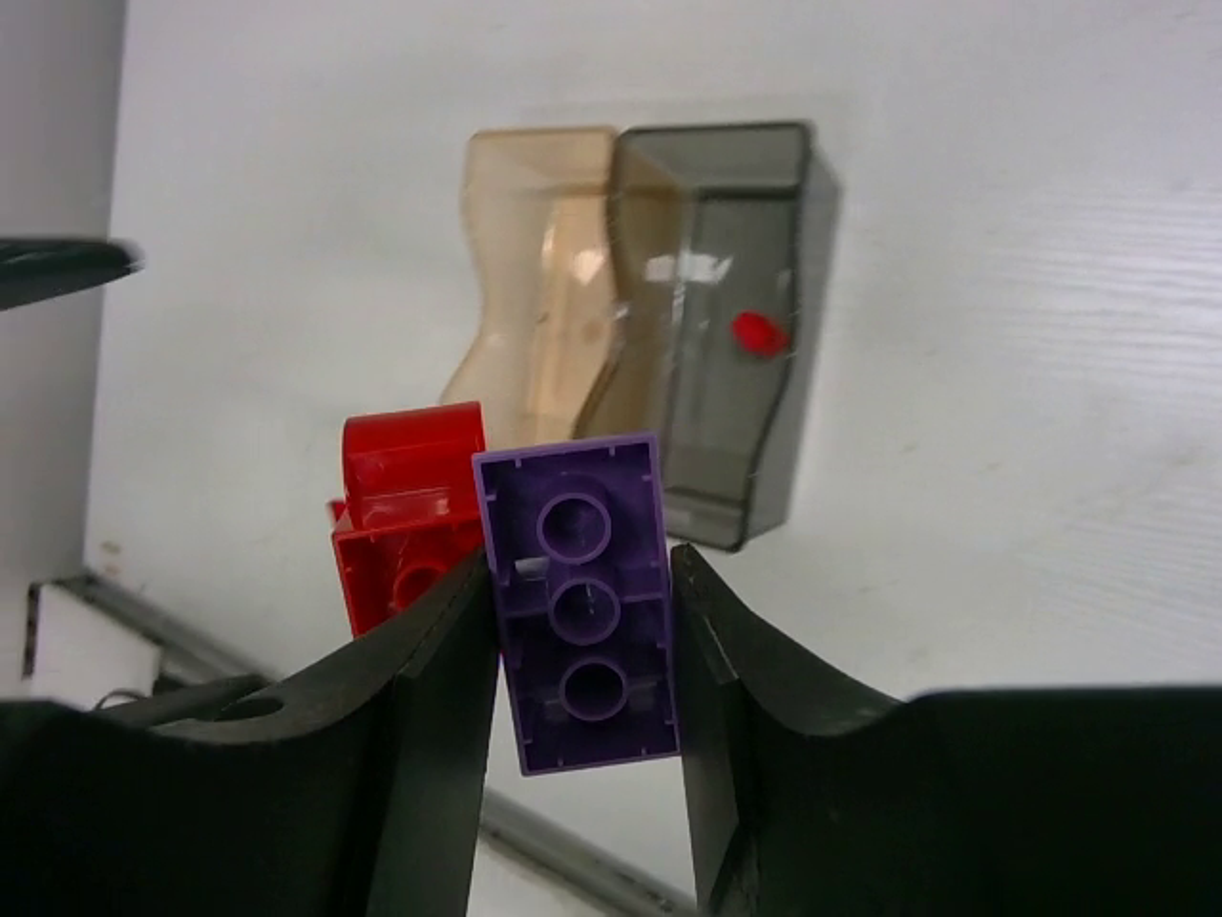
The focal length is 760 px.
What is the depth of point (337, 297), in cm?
48.2
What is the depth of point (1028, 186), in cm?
28.7
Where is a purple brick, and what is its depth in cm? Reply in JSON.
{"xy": [575, 535], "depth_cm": 13.3}
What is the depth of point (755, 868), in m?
0.07
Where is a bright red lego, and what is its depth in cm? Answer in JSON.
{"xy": [409, 511], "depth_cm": 16.7}
